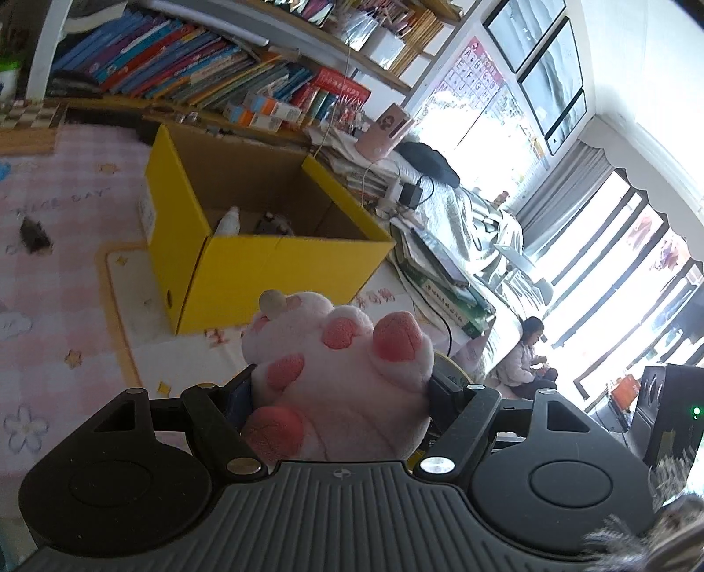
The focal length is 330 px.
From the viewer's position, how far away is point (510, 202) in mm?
2803

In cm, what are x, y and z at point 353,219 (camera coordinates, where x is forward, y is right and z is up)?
(42.3, 1.8, 9.6)

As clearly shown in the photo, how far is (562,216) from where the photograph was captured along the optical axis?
303.3cm

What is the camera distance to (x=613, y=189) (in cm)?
268.9

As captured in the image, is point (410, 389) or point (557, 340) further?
point (557, 340)

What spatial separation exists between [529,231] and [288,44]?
350.4 cm

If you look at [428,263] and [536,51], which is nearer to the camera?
[428,263]

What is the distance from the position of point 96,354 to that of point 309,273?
217mm

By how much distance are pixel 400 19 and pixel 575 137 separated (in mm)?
3281

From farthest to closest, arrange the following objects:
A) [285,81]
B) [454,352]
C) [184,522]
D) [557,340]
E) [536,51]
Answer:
1. [557,340]
2. [536,51]
3. [285,81]
4. [454,352]
5. [184,522]

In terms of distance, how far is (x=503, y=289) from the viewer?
85.36 inches

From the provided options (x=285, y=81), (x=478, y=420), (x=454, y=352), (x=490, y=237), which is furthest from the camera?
(x=490, y=237)

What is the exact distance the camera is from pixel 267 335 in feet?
0.437

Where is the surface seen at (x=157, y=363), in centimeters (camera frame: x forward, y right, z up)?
(24.7, -15.6, -6.0)

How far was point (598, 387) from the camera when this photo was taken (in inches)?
115.30

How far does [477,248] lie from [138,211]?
6.740 ft

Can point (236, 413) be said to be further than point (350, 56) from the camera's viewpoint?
No

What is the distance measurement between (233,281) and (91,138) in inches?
17.67

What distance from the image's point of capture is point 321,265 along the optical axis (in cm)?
32.8

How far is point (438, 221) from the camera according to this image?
1.537 m

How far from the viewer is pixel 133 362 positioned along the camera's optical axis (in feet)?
0.763

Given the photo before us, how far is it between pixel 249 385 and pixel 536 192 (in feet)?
12.829

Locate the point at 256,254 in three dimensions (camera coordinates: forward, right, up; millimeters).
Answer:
(259, -67, 31)
